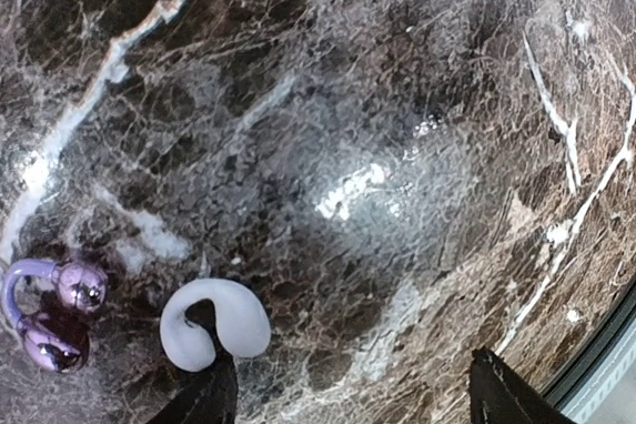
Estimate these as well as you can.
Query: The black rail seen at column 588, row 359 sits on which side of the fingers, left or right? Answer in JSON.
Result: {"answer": "right"}
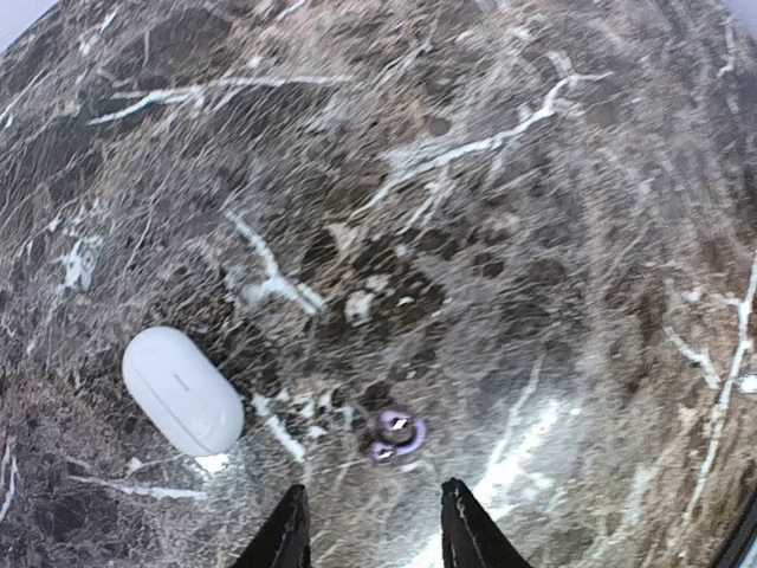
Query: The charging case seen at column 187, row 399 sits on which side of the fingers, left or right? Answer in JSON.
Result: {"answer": "left"}
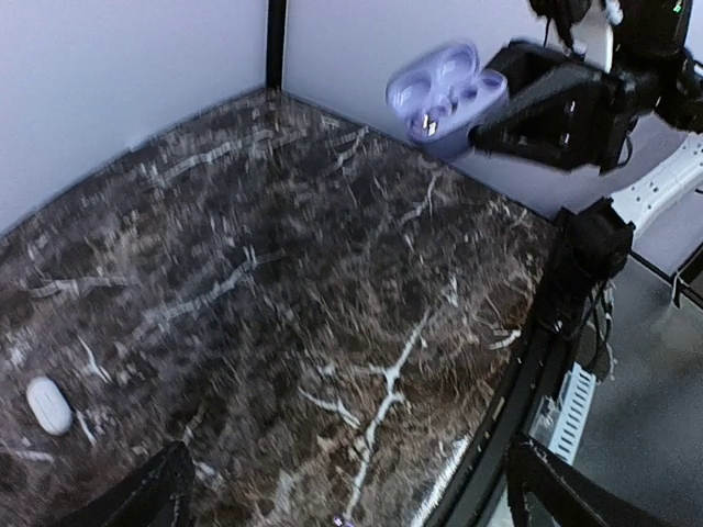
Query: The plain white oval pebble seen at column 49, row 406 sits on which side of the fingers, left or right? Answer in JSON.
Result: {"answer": "left"}
